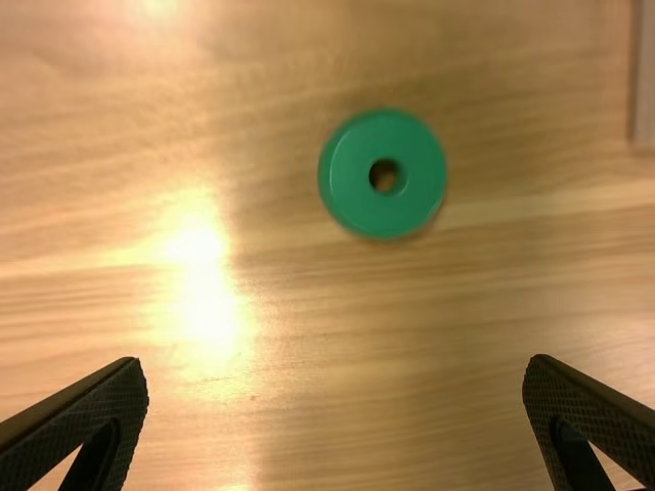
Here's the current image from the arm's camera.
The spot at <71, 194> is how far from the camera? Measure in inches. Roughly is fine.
around 7 in
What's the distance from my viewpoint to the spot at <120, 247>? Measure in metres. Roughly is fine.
around 0.19 m
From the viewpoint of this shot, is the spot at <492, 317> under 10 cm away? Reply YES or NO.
NO
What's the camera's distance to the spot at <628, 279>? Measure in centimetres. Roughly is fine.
around 21 cm
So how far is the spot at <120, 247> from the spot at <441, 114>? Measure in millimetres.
around 164 mm
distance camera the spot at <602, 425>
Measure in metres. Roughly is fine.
around 0.06 m
